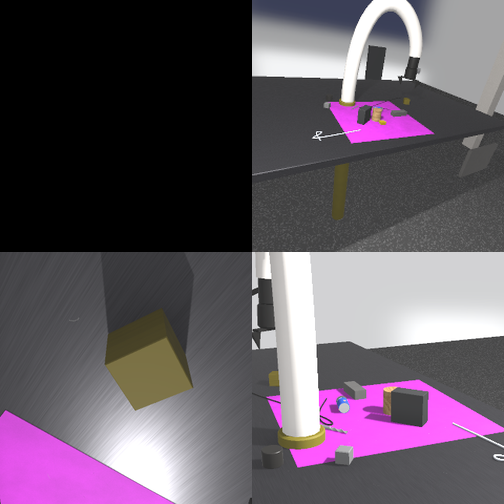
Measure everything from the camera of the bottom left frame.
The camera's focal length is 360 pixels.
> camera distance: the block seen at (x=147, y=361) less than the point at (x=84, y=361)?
yes
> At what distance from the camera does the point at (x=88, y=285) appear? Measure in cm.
approx. 19.4 cm
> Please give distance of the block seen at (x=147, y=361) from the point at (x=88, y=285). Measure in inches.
approx. 2.1 in
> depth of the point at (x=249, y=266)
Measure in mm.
approx. 189 mm
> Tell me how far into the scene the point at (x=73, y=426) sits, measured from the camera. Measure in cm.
approx. 25.1 cm
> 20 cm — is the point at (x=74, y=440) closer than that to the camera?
no
